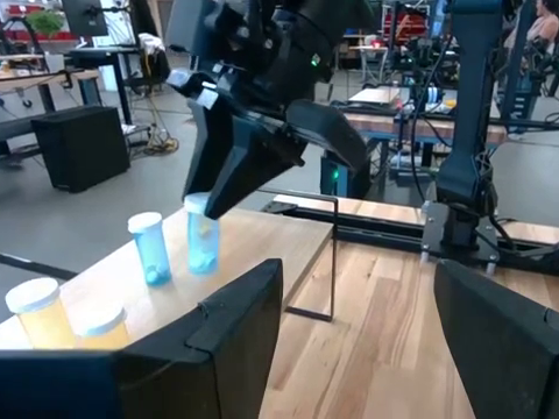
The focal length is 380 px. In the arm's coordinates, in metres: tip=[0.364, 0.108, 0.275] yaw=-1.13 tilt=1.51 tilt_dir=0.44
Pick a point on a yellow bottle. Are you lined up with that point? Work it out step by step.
Yellow bottle: pixel (33, 297)
Spot straight below the gripper: below the image
Offset right in the image ≈ -0.195 m
Offset up in the image ≈ 0.096 m
Image right, in the arm's axes = (cos(yaw), sin(yaw)) = (cos(-1.13), sin(-1.13)) = (0.427, -0.904)
Image up, in the arm's axes = (-sin(yaw), cos(yaw)) = (0.904, 0.427)
Move = offset right × image right + offset up × image up = -0.195 × (0.427, -0.904) + 0.096 × (0.904, 0.427) = (0.004, 0.217) m
Goal = tip + move = (0.364, 0.108) + (0.004, 0.217) = (0.368, 0.325) m
Distance to move = √(0.004² + 0.217²) = 0.217 m
Lined up (within 0.02 m)? 0.217 ≥ 0.02, so no
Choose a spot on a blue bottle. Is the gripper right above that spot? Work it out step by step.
Blue bottle: pixel (204, 233)
Spot straight below the gripper: below the image
Offset right in the image ≈ -0.113 m
Offset up in the image ≈ 0.179 m
Image right, in the arm's axes = (cos(yaw), sin(yaw)) = (cos(-1.13), sin(-1.13)) = (0.427, -0.904)
Image up, in the arm's axes = (-sin(yaw), cos(yaw)) = (0.904, 0.427)
Move = offset right × image right + offset up × image up = -0.113 × (0.427, -0.904) + 0.179 × (0.904, 0.427) = (0.114, 0.179) m
Goal = tip + move = (0.364, 0.108) + (0.114, 0.179) = (0.478, 0.287) m
Distance to move = √(0.114² + 0.179²) = 0.212 m
Lined up (within 0.02 m)? 0.212 ≥ 0.02, so no
